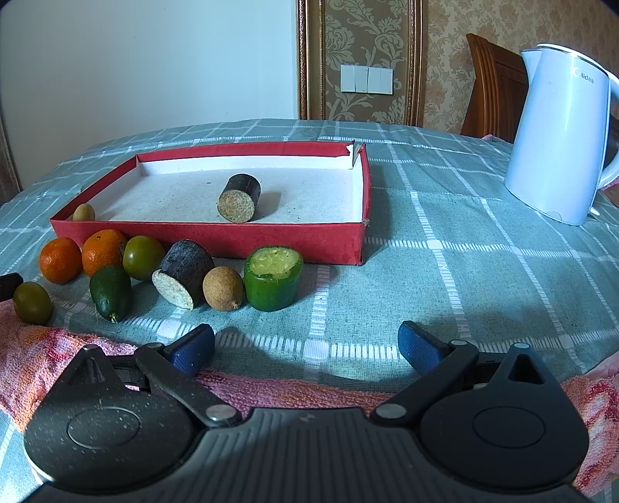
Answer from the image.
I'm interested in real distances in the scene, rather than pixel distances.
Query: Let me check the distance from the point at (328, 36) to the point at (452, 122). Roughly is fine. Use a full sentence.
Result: From the point at (328, 36) to the point at (452, 122) it is 574 millimeters.
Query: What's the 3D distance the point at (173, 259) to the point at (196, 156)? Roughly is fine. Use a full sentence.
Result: The Euclidean distance from the point at (173, 259) to the point at (196, 156) measures 245 millimeters.
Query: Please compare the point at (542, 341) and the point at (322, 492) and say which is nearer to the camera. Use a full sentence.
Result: In this photo, of the point at (542, 341) and the point at (322, 492), the one closer to the camera is the point at (322, 492).
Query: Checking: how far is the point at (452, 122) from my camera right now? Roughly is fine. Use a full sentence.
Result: The range from the camera to the point at (452, 122) is 925 millimeters.
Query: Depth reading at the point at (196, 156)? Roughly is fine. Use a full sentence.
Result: Seen from the camera, the point at (196, 156) lies at a depth of 353 millimeters.
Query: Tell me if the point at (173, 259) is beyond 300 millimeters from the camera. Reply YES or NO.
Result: NO.
